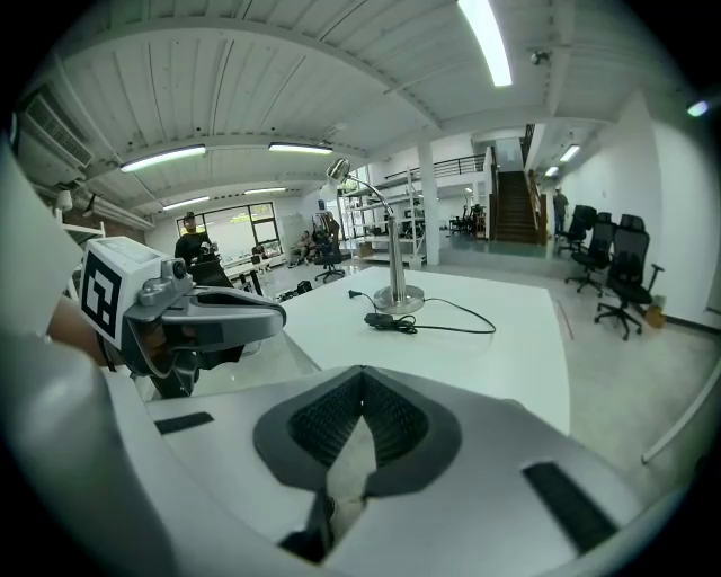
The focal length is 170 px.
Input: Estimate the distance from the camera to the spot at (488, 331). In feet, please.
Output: 1.0 feet
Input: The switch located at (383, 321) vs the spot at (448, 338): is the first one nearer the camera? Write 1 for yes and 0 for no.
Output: 0
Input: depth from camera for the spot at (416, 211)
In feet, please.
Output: 10.3 feet
